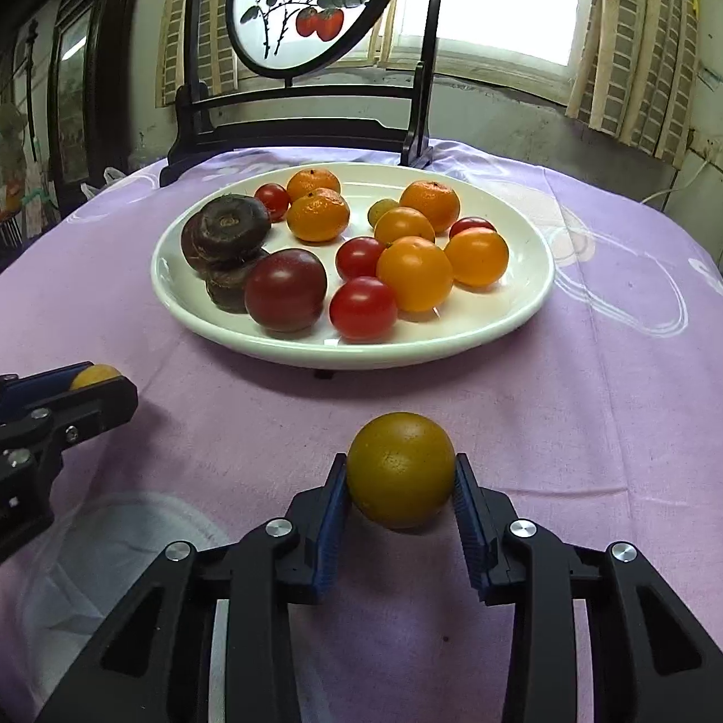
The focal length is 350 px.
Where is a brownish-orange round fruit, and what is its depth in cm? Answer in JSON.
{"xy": [400, 469], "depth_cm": 9.9}
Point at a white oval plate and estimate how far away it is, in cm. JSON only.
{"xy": [523, 308], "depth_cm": 14.7}
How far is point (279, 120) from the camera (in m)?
0.335
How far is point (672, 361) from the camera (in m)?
0.183
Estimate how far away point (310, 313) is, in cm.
14.8
